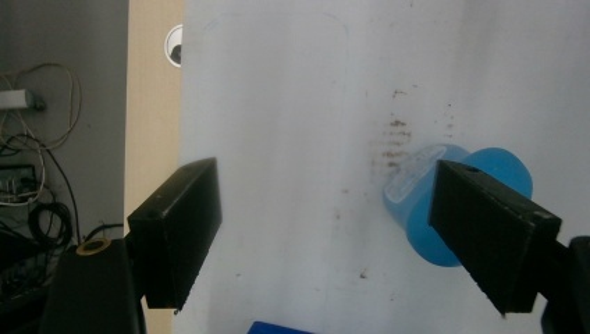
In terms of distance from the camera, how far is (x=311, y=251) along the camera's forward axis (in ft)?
1.191

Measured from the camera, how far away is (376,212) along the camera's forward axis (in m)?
0.344

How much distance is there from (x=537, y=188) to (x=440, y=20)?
0.665ft

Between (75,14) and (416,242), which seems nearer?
(416,242)

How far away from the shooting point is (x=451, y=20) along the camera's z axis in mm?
312

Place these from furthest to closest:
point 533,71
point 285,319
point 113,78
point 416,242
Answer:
1. point 113,78
2. point 285,319
3. point 533,71
4. point 416,242

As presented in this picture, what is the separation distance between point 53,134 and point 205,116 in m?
1.209

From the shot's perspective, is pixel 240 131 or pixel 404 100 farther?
pixel 240 131

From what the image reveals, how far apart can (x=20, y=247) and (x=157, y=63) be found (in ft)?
4.333

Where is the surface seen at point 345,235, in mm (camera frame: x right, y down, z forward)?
(61, 81, 353)

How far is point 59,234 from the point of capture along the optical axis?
48.73 inches

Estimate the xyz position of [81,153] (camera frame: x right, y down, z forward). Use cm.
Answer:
(-85.1, -5.1, 119.7)

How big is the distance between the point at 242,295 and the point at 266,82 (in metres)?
0.269

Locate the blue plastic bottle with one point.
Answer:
[425,209]

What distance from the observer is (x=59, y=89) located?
46.98 inches

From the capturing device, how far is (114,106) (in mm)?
1152

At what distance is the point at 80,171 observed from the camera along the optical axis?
47.44 inches

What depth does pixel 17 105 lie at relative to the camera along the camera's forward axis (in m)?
1.173
